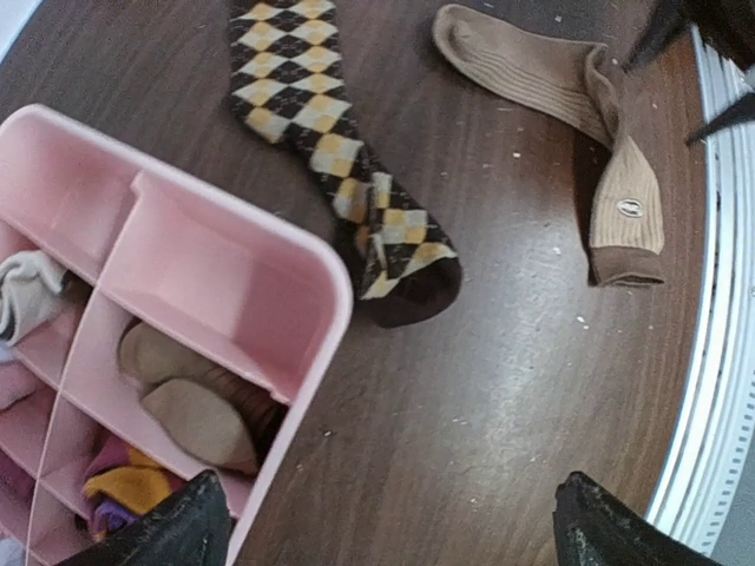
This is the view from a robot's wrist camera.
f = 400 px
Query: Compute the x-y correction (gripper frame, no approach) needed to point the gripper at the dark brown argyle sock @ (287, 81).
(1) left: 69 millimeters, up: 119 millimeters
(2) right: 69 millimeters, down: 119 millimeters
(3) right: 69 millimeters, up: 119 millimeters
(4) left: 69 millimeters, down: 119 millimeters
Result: 1
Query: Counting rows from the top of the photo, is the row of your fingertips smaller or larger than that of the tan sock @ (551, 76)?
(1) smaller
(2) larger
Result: 2
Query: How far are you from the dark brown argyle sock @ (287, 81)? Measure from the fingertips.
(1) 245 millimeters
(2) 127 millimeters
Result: 1
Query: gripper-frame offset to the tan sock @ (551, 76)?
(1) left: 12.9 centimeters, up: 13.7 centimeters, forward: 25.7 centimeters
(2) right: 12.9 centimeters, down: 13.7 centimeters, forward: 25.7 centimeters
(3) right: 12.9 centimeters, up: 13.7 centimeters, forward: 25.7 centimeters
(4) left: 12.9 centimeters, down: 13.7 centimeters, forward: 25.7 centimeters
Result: 3
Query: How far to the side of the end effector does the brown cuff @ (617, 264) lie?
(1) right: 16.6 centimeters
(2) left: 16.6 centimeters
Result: 1
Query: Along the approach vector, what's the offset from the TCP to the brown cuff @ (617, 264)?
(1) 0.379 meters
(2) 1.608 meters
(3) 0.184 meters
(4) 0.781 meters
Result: 3
